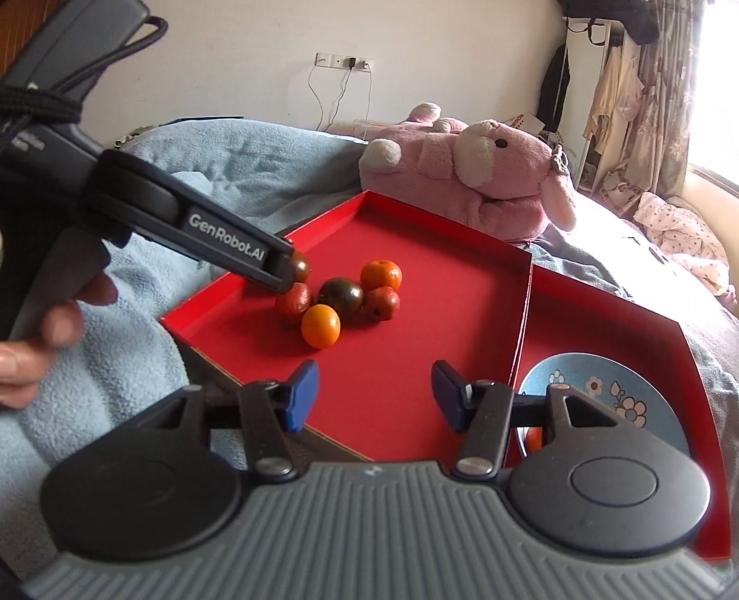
Looking at this photo, is point x=292, y=121 farther from the camera than point x=537, y=387?
(a) Yes (b) No
a
Between point x=591, y=296 and point x=296, y=363, which is further from where the shot was taken?
(a) point x=591, y=296 (b) point x=296, y=363
a
Give me the range from the camera to point x=234, y=9.
(a) 1433 millimeters (b) 3026 millimeters
a
Point x=624, y=380 or point x=598, y=69: which one is farther away from the camera?
(a) point x=624, y=380 (b) point x=598, y=69
b
